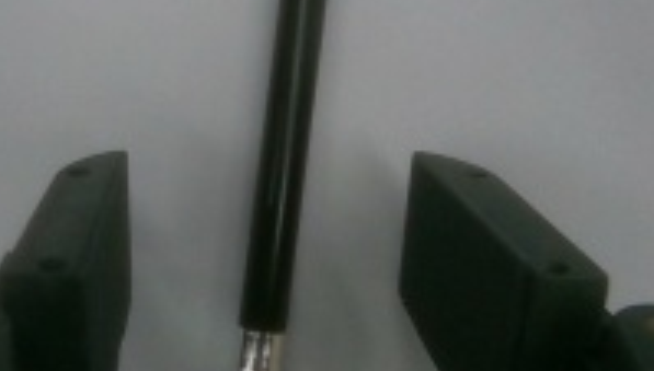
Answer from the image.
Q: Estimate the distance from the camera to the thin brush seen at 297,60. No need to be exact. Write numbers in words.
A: twelve centimetres
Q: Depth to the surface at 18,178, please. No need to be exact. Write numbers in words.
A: twelve centimetres
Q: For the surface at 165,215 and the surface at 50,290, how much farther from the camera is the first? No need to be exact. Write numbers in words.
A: five centimetres
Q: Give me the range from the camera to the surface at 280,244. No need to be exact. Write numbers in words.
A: twelve centimetres
